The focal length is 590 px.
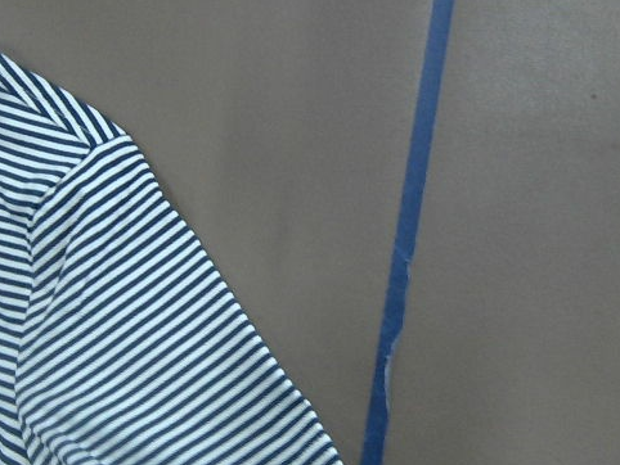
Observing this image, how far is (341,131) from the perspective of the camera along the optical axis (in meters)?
0.292

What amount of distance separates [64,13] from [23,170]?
0.090m

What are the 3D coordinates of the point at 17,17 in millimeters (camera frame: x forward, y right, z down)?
(337, -162, -120)

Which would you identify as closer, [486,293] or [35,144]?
[486,293]

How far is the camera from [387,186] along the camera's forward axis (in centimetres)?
28.5

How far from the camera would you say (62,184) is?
0.307 m

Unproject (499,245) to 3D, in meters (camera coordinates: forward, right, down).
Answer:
(0.271, 0.088, 0.006)

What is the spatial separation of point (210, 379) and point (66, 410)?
7.3cm

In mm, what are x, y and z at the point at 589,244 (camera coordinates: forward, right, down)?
(263, 127, 6)

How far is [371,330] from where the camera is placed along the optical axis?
0.912 ft

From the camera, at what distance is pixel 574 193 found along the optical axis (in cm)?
26.7

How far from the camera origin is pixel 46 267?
0.311 m

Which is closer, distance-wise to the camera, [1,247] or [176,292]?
[176,292]

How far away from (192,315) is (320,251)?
0.229 feet

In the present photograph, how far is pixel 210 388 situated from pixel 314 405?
5.1 cm

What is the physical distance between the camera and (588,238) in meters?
0.264

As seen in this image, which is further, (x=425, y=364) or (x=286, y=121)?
(x=286, y=121)

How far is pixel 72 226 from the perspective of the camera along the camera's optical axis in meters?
0.304

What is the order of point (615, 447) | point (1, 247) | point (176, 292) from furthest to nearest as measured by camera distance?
point (1, 247)
point (176, 292)
point (615, 447)

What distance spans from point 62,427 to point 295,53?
217mm

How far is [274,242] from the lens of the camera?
292mm

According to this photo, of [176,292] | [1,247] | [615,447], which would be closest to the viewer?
[615,447]
